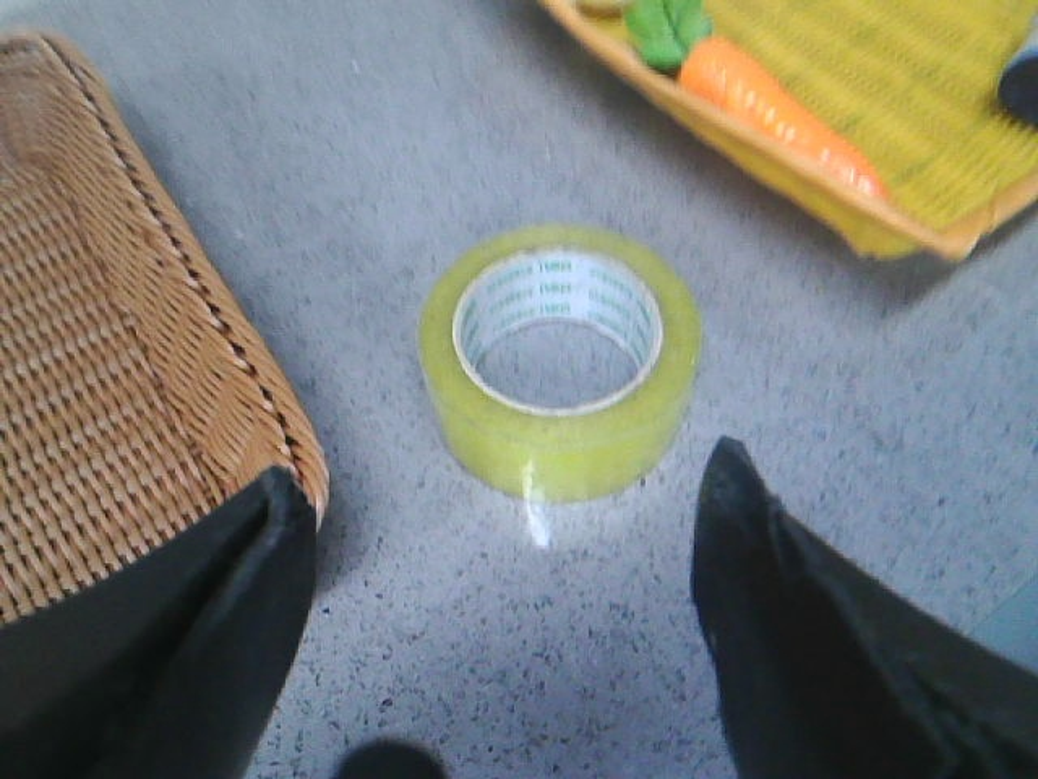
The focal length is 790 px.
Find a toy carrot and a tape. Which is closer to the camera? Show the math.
Toy carrot: pixel (672, 31), depth ~ 43.3 cm
Tape: pixel (596, 279), depth ~ 34.2 cm
Compare the depths: 34.2 < 43.3
Closer to the camera: tape
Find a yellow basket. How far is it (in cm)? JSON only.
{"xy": [899, 73], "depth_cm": 45.1}
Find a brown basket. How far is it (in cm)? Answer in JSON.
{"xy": [150, 404], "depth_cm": 33.8}
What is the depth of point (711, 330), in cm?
36.5
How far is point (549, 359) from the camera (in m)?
0.361
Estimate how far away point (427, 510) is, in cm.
32.0
